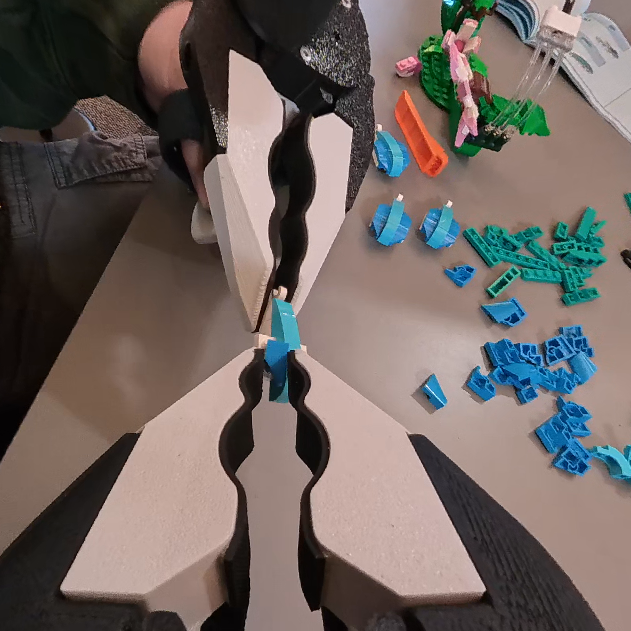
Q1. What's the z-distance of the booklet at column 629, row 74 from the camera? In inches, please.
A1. Maybe 20.5 in.

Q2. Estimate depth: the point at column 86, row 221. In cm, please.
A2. It's about 32.2 cm away.

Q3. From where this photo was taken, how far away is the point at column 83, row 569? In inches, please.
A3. I'd estimate 2.3 in.

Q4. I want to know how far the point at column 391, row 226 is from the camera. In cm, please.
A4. It's roughly 28.8 cm from the lens.

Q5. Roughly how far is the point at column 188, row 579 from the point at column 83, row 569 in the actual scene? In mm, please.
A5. The distance is about 17 mm.

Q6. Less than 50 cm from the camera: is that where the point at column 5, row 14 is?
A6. Yes.

